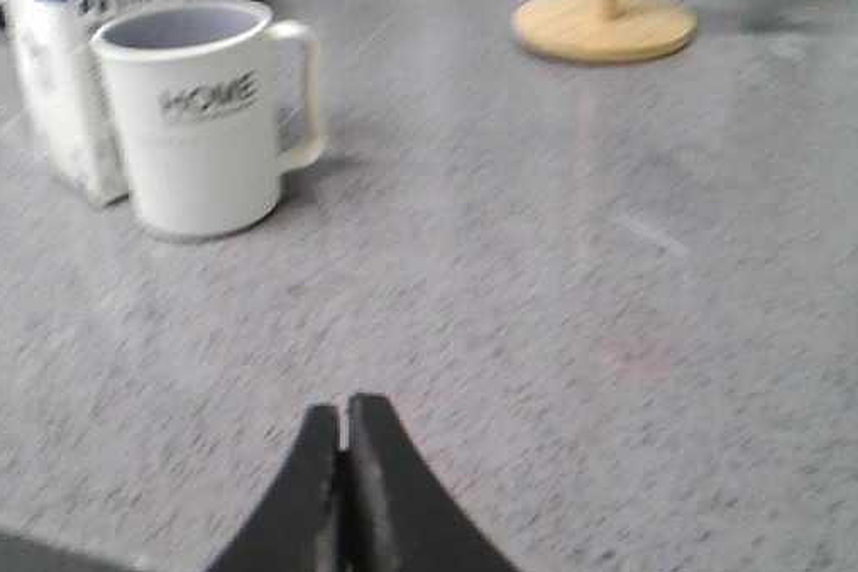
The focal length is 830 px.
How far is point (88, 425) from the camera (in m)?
0.313
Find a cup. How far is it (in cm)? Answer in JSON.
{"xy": [185, 66], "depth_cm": 36.4}
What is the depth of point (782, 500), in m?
0.260
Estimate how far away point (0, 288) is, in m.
0.396
